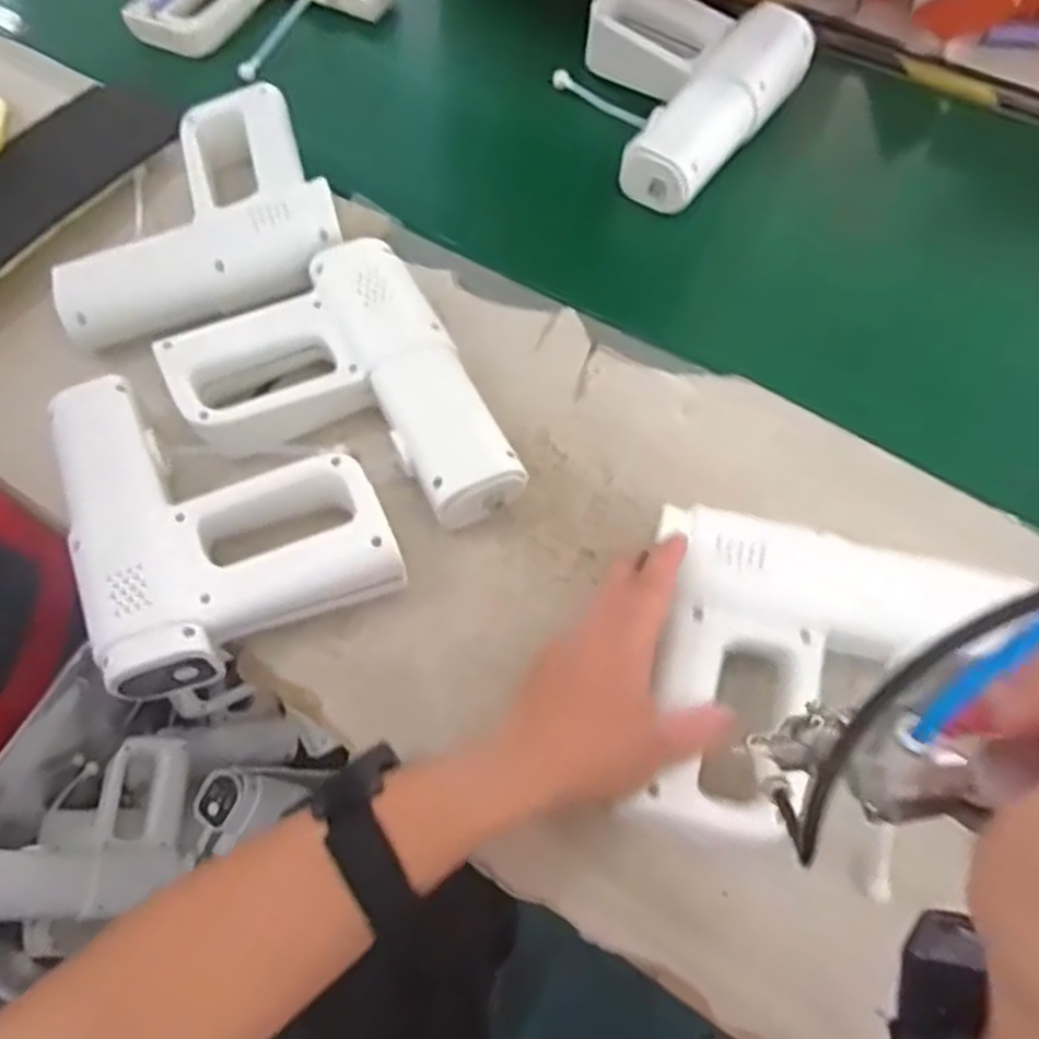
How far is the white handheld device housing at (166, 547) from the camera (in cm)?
51.9
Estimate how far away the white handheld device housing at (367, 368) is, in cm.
53.5
